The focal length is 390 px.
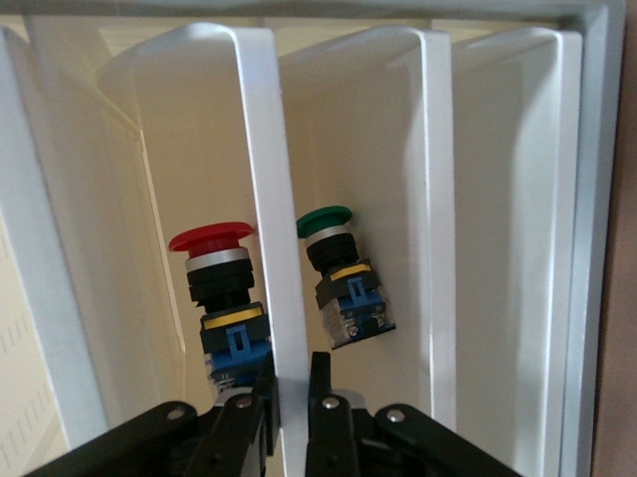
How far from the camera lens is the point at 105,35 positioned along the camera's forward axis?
12.8 centimetres

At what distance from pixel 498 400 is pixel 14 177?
0.829 feet

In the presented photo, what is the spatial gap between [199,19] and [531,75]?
0.142 m

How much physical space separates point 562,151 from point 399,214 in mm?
77

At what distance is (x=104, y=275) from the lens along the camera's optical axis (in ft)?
0.495

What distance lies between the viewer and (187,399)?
35.1cm

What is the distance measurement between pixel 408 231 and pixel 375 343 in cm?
8.7

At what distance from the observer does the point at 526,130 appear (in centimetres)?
18.1

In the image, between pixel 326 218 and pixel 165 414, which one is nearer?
pixel 165 414

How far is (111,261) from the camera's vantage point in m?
0.168

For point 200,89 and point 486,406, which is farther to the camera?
point 486,406

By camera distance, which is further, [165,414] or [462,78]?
[462,78]

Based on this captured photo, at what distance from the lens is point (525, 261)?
19.6 cm

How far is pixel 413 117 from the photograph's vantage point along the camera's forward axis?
0.493 feet

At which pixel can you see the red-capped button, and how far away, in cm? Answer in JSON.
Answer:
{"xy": [213, 268], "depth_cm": 17.5}

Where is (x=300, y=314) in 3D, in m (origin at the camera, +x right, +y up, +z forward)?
(-0.007, -0.025, 0.133)

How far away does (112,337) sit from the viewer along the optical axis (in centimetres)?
14.8

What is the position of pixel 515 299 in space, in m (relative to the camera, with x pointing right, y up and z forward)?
(0.103, -0.030, 0.205)

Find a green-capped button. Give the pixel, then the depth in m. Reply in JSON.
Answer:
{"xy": [338, 268], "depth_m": 0.213}
